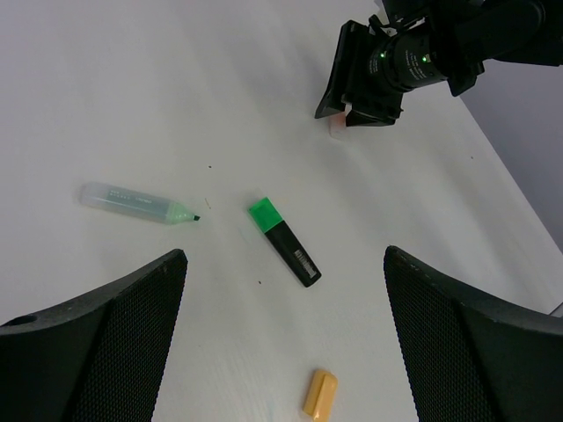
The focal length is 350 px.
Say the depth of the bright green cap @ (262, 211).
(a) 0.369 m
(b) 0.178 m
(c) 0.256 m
a

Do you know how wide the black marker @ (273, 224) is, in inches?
0.9 in.

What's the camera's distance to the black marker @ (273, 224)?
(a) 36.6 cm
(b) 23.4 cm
a

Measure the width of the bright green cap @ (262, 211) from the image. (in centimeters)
2.5 cm.

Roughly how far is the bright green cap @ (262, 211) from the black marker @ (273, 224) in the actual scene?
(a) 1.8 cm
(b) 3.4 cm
a

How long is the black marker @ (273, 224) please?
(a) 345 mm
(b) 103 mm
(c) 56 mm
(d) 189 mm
b

